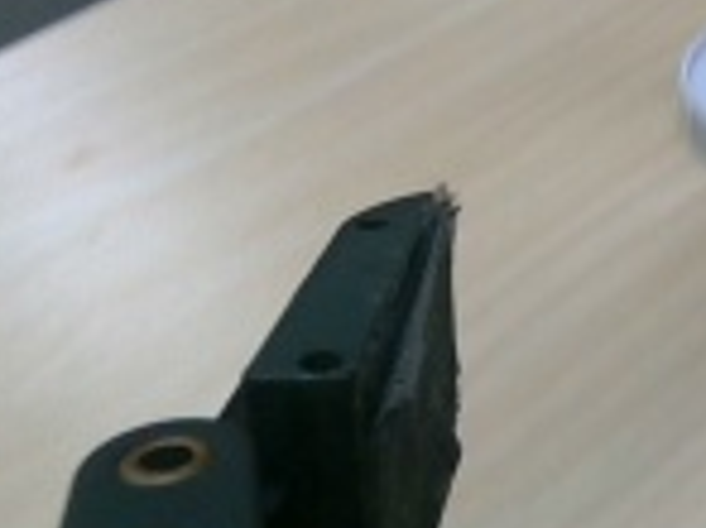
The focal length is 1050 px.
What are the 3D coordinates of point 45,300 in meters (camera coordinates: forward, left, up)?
(0.314, 0.081, -0.009)

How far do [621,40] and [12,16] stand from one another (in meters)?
1.760

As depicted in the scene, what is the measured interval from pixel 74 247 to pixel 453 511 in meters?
0.150

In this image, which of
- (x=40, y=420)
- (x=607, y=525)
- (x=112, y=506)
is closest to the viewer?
(x=112, y=506)

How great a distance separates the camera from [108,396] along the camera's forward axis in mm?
282

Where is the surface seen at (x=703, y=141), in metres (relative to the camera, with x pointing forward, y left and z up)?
(0.273, -0.095, 0.033)

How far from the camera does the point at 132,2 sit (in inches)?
16.29

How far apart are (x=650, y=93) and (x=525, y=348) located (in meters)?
0.097

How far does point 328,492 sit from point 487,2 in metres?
0.300

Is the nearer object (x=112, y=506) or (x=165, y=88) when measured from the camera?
(x=112, y=506)

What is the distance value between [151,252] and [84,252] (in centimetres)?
2.1

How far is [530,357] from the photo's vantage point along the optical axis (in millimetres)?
250

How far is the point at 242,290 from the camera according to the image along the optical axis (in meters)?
0.294

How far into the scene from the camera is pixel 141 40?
39.4cm

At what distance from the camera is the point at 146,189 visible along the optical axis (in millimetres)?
335

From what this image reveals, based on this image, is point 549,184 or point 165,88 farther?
point 165,88

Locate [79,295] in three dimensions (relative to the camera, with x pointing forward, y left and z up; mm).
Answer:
(311, 72, -8)

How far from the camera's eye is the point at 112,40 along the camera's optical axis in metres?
0.399

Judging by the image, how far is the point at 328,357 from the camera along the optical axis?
0.081 metres

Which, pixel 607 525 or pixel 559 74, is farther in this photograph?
pixel 559 74

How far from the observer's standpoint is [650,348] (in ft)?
0.790

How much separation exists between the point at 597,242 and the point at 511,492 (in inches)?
2.88

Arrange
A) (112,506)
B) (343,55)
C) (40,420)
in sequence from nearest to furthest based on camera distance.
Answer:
1. (112,506)
2. (40,420)
3. (343,55)
